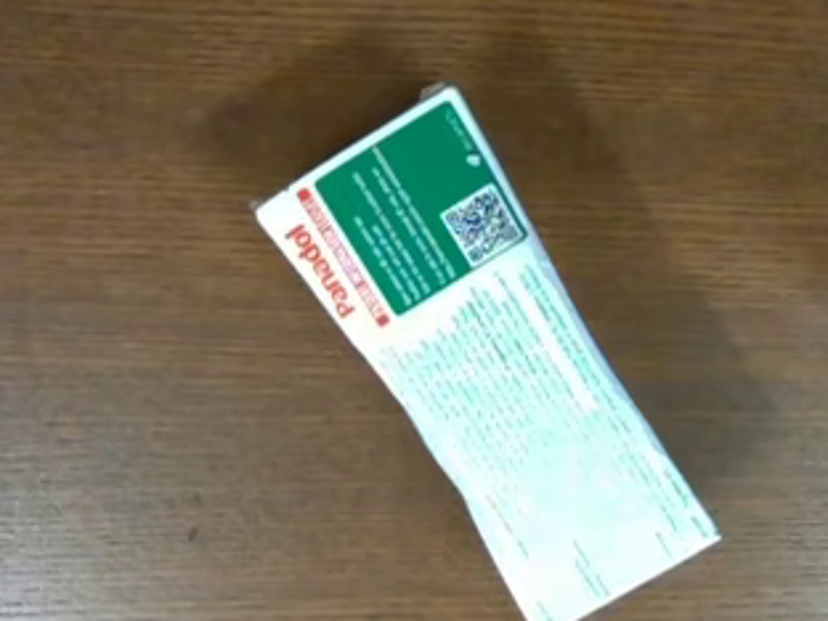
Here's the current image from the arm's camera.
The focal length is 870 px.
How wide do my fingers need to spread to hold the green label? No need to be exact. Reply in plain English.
I'd say 3 cm.

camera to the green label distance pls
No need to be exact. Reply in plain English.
Close to 19 cm.

